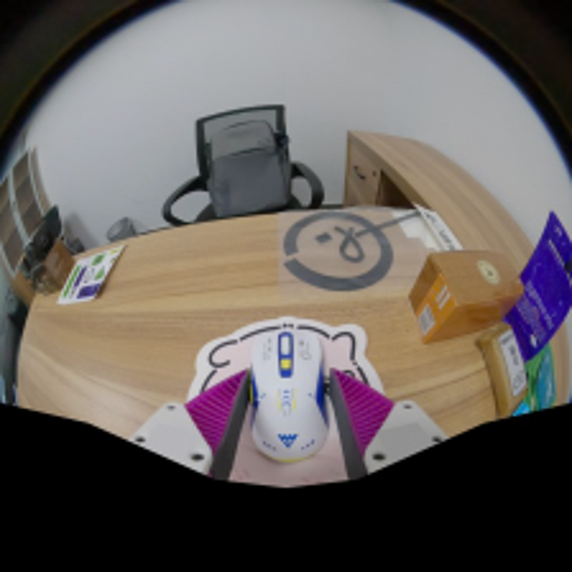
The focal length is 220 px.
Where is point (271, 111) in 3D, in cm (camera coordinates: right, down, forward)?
(-6.5, -78.5, 77.5)

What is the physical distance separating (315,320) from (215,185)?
2.505 feet

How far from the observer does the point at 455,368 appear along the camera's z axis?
0.181 meters

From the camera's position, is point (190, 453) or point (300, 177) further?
point (300, 177)

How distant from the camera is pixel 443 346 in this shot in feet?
0.664

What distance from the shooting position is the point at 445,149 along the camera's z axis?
76.8 centimetres

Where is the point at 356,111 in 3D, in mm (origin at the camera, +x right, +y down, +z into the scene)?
(415, -1038, 970)

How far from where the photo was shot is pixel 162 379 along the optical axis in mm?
202

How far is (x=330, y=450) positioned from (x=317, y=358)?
86 millimetres

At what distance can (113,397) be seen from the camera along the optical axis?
18.1 centimetres

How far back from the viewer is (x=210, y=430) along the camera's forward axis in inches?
3.24

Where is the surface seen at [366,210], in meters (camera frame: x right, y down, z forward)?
(0.142, -0.132, 0.364)

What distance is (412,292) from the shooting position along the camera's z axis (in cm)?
23.6

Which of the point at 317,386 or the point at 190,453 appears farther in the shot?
the point at 317,386

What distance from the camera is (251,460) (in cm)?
14.3

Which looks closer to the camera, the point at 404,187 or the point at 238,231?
the point at 238,231

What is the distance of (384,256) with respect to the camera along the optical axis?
294 millimetres

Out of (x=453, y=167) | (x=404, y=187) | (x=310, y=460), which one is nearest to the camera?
(x=310, y=460)

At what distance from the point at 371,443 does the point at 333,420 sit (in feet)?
0.374

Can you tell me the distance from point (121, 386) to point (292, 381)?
215 millimetres

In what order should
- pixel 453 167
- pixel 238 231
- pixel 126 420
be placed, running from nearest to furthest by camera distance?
pixel 126 420, pixel 238 231, pixel 453 167

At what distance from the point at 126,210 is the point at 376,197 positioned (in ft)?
5.904

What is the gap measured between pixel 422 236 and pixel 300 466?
366 millimetres
